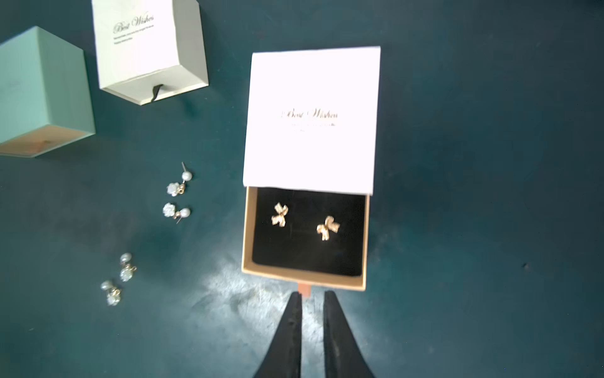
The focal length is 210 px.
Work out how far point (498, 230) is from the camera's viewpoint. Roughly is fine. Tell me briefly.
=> In camera coordinates, point (498, 230) has a depth of 16cm.
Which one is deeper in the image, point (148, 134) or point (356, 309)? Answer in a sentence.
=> Of point (356, 309) and point (148, 134), the more remote from the camera is point (148, 134).
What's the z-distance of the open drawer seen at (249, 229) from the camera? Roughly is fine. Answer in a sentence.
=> The open drawer seen at (249, 229) has a depth from the camera of 17cm.
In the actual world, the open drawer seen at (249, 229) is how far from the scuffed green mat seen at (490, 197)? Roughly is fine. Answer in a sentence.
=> Between the open drawer seen at (249, 229) and the scuffed green mat seen at (490, 197), the distance is 19cm.
